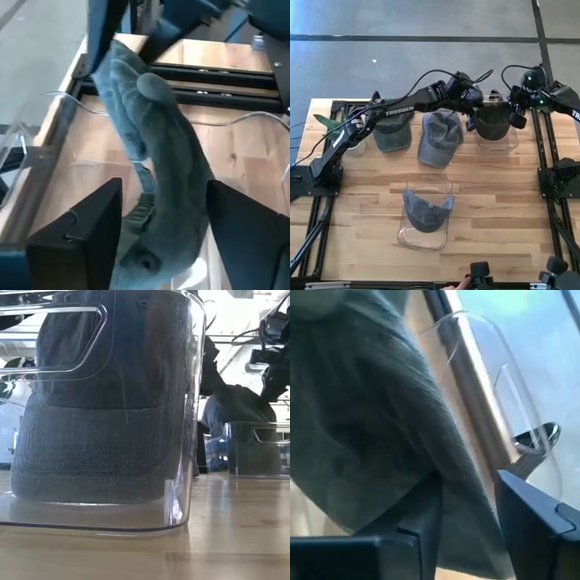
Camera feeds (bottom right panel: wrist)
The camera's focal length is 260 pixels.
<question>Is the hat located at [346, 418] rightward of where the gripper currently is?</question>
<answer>no</answer>
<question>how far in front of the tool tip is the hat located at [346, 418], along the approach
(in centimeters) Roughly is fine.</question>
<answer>Approximately 1cm.</answer>
